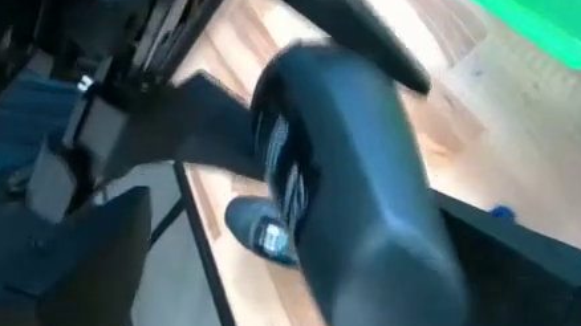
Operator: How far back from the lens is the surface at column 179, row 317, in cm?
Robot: The camera is 198.8 cm from the surface at column 179, row 317.
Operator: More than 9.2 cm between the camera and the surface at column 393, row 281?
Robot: Nope.
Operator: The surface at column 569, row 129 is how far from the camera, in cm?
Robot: 24.9 cm or so.
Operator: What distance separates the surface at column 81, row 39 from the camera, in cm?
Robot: About 11.7 cm.
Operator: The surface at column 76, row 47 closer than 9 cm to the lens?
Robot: Nope.
